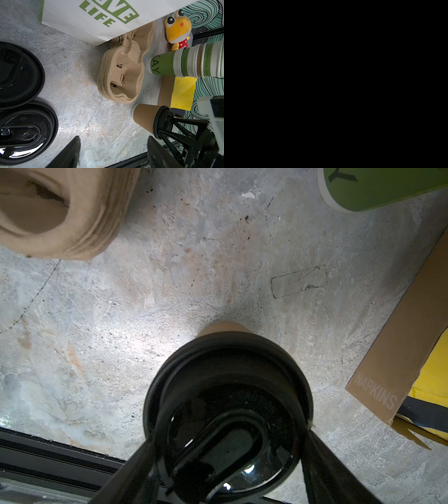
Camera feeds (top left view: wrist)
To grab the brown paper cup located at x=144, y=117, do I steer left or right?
right
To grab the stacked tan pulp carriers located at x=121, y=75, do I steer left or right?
right
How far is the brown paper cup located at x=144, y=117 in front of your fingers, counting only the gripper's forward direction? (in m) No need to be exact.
0.15 meters
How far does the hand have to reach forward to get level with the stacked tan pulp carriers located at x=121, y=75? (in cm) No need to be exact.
16 centimeters
